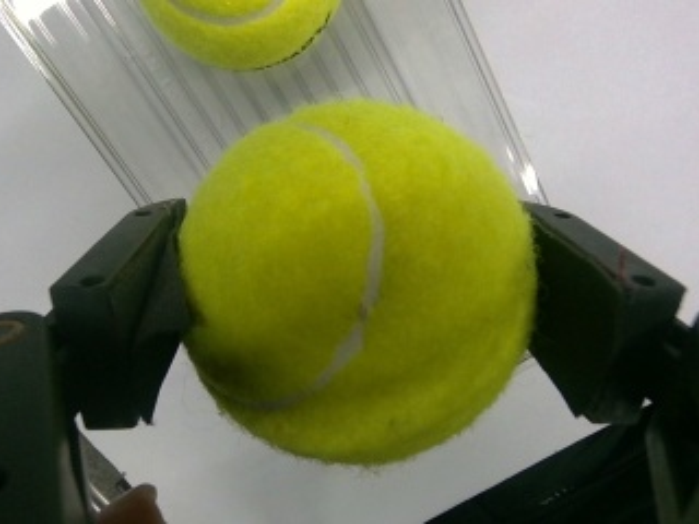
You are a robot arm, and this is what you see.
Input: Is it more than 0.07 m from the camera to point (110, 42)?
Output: yep
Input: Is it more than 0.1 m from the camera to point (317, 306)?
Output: nope
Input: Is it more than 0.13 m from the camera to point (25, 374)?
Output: nope
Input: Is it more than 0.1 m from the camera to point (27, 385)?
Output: nope
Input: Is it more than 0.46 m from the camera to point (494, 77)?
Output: nope
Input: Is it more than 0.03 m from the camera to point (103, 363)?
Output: yep
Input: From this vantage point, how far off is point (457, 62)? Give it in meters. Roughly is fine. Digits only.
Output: 0.20
